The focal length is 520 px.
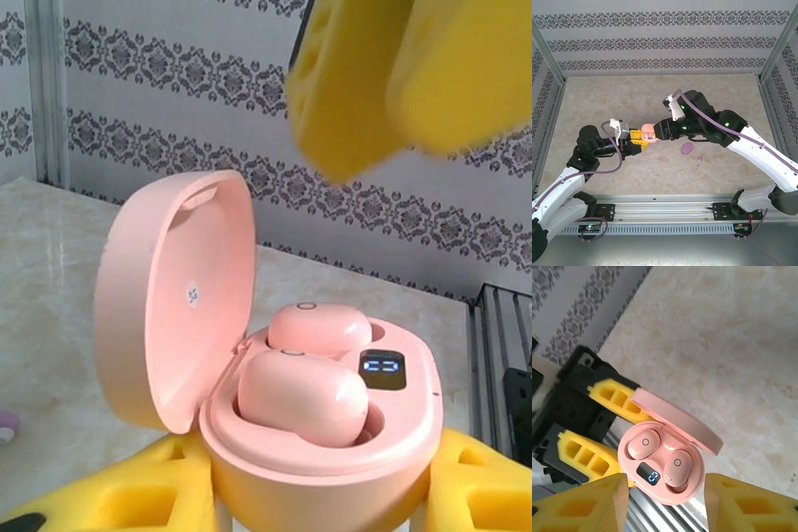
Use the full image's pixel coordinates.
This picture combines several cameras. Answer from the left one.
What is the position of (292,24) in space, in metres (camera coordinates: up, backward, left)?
(0.323, -0.697, -0.035)

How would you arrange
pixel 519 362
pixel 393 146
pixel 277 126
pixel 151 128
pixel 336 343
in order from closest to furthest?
pixel 336 343 < pixel 393 146 < pixel 519 362 < pixel 277 126 < pixel 151 128

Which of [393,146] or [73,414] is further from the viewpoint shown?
[73,414]

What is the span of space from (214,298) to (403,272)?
2.362ft

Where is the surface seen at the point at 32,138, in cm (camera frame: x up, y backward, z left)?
(20.4, -87.1, 37.2)

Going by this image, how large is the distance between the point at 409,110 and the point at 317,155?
3.6cm

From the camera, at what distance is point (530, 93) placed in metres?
0.080

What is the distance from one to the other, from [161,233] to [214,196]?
0.030m

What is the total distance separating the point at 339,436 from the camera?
0.074m

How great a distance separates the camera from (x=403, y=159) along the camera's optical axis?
720 millimetres

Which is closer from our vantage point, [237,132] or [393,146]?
[393,146]

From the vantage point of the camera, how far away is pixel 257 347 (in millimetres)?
104

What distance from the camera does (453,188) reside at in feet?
2.337

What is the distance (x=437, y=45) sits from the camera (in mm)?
79

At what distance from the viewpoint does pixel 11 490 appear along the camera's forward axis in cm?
38.1

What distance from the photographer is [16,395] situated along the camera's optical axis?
1.508 feet

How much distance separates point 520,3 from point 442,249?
717mm
